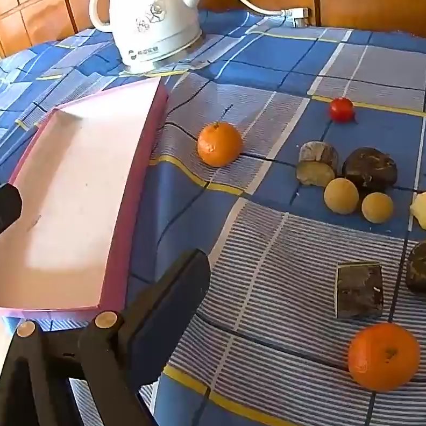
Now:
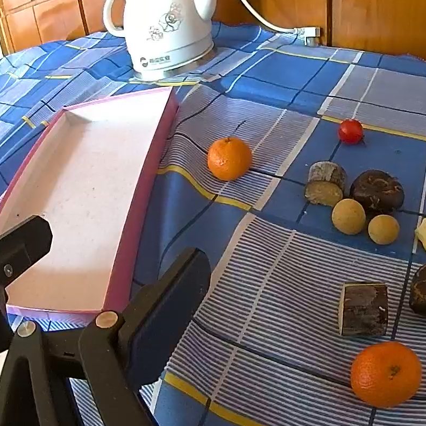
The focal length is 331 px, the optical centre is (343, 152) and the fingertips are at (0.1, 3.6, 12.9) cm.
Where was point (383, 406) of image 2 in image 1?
[382, 390]
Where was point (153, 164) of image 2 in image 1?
[144, 156]
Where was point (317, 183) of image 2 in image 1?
[308, 164]
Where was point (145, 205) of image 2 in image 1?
[138, 197]
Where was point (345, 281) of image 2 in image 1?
[339, 262]
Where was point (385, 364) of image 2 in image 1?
[381, 348]
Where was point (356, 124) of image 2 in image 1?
[346, 102]
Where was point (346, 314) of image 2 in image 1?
[341, 297]
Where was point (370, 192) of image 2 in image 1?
[362, 170]
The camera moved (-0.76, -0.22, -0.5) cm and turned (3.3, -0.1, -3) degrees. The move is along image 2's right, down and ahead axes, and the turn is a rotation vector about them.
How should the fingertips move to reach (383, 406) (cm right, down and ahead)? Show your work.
Match in image 1: (382, 390)
Lens distortion: too large to triangulate
Depth by eye: about 13.7 cm
Right of the camera: about 2.1 cm
Down from the camera: about 13.5 cm
Offset = (right, down, depth) - fingertips = (2.1, 13.5, 13.7) - (0.1, 3.6, 12.9) = (2.0, 9.9, 0.8) cm
Between the fingers? no
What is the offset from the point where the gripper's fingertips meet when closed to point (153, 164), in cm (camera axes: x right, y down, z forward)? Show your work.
Match in image 1: (144, 156)
Lens distortion: too large to triangulate
Depth by eye: about 26.9 cm
Right of the camera: about -17.6 cm
Down from the camera: about 1.1 cm
Offset = (right, down, depth) - fingertips = (-17.6, 1.1, 26.9) - (0.1, 3.6, 12.9) = (-17.7, -2.5, 14.0) cm
Between the fingers? no
